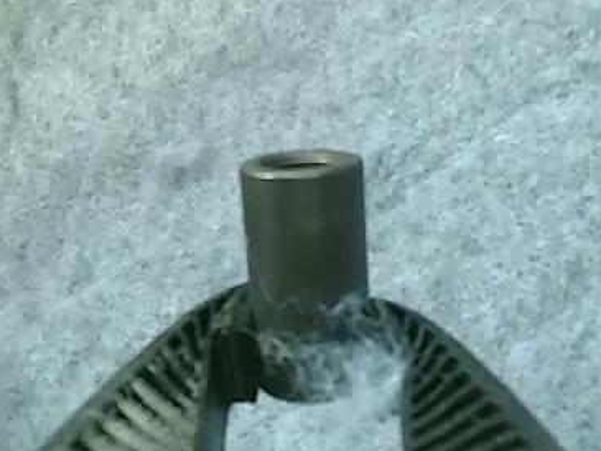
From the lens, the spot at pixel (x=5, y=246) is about 22 cm away.
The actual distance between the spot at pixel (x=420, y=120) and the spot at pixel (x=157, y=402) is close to 10 cm.
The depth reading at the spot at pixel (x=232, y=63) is 20 cm.
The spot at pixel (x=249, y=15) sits 21 cm from the camera.
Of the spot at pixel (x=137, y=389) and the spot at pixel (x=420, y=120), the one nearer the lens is the spot at pixel (x=137, y=389).
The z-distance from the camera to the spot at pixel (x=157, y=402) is 10 cm.
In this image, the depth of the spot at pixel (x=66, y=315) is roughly 20 cm.
